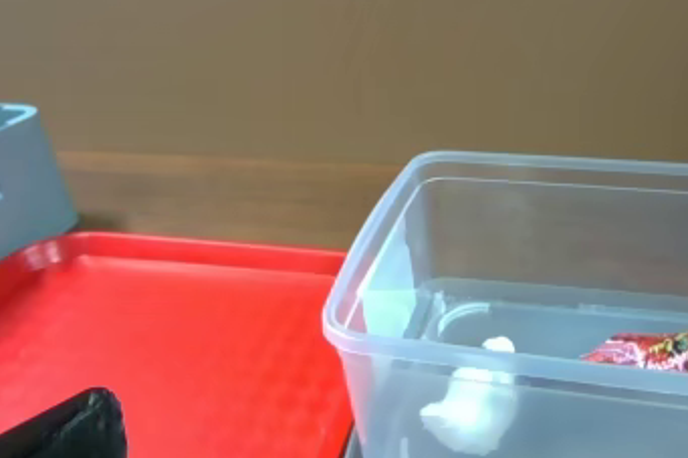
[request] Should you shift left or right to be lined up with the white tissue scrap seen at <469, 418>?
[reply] Right.
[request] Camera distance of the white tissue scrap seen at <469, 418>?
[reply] 0.258 meters.
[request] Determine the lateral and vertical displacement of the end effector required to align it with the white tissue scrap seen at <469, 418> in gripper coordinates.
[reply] Right 0.012 meters, then down 0.122 meters.
